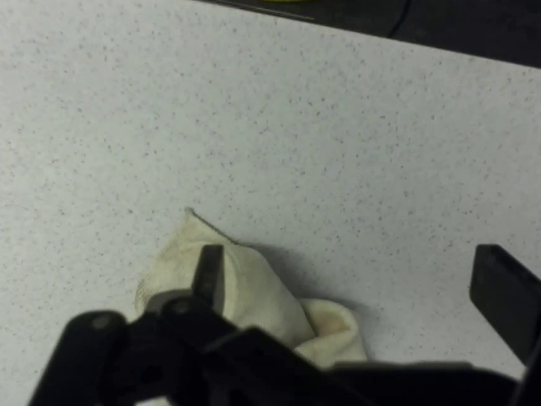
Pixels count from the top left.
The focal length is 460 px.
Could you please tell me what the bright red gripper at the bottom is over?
The gripper is black, over cream fabric.
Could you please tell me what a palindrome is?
A palindrome is a word or phrase that reads the same forwards and backwards.
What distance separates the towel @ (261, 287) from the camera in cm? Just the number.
31.6
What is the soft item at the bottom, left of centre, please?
A crumpled piece of cloth.
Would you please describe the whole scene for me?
A black gripper reaches in from the lower part of the view over a crumpled, cream-coloured cloth. The cloth lies on a pale surface covered in small dark specks. Beyond the surface's edge there is a dark area with a bit of something yellow at the top.
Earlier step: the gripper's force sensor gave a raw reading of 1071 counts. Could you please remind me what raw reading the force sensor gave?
1071 counts.
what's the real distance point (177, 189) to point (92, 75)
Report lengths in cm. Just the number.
9.2
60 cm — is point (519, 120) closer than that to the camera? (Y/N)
Y
